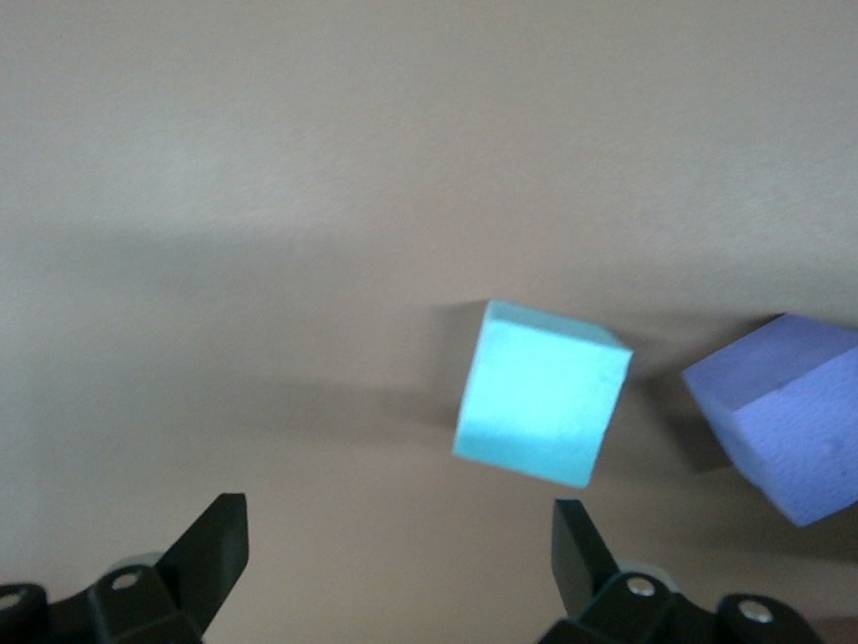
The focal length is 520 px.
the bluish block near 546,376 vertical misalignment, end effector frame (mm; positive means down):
-38
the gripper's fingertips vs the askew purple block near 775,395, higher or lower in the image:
lower
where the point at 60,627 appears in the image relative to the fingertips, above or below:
below
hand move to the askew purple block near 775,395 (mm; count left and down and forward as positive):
(-143, -33, +39)
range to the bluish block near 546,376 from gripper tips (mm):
84
